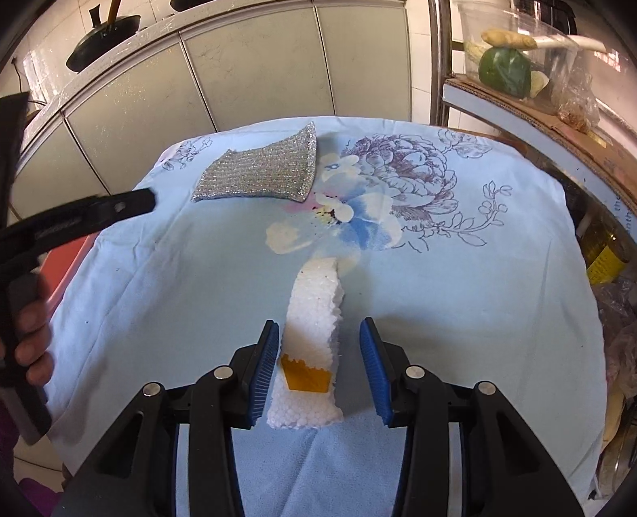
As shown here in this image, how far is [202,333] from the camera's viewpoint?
143 mm

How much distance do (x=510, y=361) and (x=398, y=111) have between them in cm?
105.5

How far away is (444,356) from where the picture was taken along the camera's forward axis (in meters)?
0.11

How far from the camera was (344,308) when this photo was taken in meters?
0.14

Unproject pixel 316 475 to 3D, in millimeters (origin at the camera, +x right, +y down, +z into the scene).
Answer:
(-1, 104, 85)

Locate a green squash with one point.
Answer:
(505,72)

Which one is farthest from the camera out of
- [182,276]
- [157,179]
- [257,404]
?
[157,179]

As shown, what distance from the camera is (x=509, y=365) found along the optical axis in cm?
9.7

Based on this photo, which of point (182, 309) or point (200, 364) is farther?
point (182, 309)

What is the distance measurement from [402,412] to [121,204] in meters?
0.18

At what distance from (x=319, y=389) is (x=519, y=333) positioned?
0.390 ft

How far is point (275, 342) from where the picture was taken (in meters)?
0.11

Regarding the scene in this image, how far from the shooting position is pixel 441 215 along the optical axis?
17.0 centimetres

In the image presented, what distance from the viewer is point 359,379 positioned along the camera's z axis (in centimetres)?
11.4

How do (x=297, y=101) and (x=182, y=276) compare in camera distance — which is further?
(x=297, y=101)

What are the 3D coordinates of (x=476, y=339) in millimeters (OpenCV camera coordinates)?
(87, 45, 112)

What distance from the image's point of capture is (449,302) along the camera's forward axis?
5.11 inches

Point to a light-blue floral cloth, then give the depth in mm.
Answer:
[458, 286], 134 mm

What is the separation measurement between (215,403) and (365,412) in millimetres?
75
